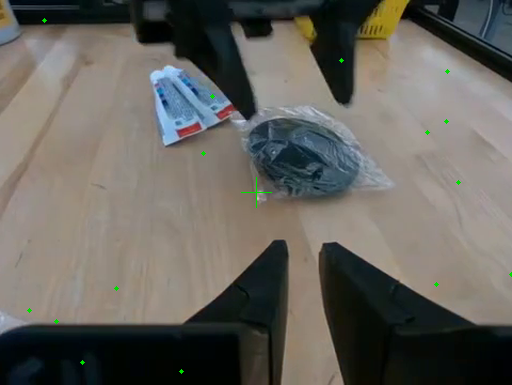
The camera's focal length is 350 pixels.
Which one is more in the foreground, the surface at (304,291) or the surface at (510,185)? the surface at (304,291)
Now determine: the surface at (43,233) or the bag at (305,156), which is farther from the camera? the bag at (305,156)
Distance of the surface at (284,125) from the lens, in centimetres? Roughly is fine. 29 cm
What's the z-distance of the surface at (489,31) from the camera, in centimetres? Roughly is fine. 259 cm
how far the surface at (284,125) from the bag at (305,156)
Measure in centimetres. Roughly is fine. 4 cm
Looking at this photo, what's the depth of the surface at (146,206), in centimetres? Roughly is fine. 23 cm
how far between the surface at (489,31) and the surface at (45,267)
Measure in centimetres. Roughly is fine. 332 cm
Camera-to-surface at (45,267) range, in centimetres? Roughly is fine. 19 cm
